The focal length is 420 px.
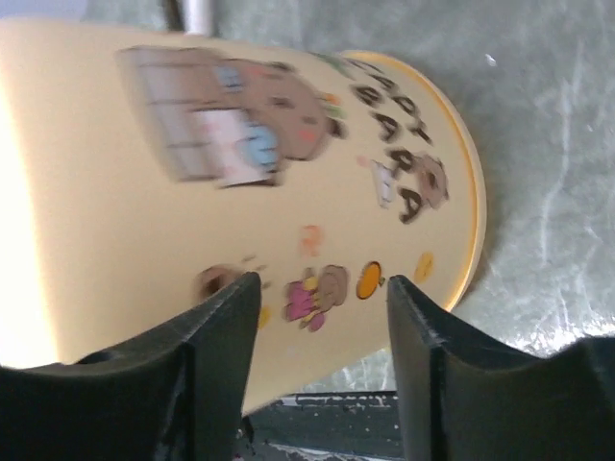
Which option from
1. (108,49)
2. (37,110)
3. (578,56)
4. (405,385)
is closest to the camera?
(405,385)

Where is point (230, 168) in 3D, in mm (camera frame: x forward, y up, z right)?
(157, 23, -28)

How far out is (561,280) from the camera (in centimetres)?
24.8

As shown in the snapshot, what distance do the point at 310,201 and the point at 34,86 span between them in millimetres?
101

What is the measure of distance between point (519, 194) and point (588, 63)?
0.083 m

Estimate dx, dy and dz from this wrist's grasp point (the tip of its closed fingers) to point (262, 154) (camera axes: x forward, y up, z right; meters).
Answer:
(0.017, 0.048, -0.024)

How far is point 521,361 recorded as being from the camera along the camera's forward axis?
6.6cm

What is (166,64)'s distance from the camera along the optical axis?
16.3 centimetres

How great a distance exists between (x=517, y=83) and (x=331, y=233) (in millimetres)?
165

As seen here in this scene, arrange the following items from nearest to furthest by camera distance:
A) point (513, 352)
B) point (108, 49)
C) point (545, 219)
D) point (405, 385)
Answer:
point (513, 352), point (405, 385), point (108, 49), point (545, 219)

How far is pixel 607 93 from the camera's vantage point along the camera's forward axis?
21.2 centimetres

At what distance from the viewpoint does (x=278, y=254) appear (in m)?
0.164

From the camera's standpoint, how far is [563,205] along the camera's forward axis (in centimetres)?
23.9

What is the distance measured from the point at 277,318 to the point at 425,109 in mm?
152

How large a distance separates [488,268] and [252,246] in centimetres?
19.5

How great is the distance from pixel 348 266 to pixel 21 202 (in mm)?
120

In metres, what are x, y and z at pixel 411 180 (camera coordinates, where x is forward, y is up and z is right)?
(0.215, 0.026, 0.055)

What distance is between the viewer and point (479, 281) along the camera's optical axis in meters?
0.290

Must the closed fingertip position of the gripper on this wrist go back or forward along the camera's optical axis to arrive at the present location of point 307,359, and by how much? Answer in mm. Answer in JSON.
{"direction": "forward", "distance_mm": 38}

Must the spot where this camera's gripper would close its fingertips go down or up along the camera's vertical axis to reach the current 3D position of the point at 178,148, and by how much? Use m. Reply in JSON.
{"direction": "up", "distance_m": 0.047}

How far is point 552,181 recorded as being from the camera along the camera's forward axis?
242 millimetres

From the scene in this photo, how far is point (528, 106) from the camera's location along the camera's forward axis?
24.4cm

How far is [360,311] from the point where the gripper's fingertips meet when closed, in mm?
58

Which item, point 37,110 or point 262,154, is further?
point 262,154

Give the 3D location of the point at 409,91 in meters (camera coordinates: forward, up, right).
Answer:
(0.242, 0.082, 0.061)

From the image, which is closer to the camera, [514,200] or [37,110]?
[37,110]
